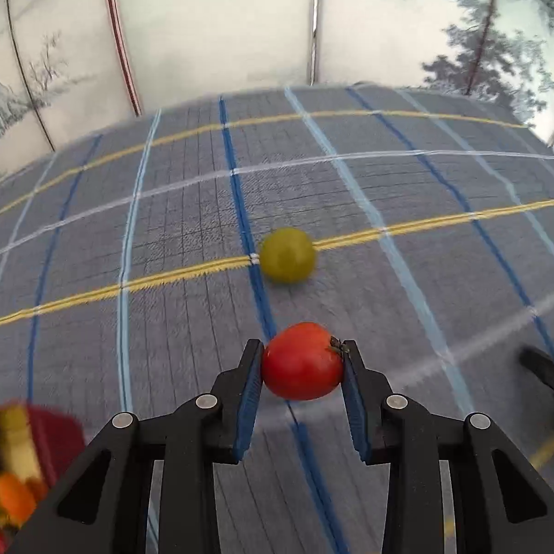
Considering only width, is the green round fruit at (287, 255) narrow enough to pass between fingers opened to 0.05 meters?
yes
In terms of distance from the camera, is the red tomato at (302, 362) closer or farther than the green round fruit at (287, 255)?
closer
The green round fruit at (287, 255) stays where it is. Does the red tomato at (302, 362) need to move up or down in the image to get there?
up
